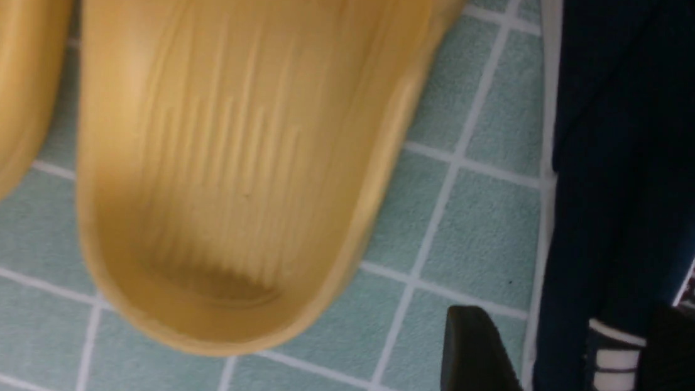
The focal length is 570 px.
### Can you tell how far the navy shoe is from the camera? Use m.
0.142 meters

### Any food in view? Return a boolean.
false

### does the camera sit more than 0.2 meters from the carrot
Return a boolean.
carrot not visible

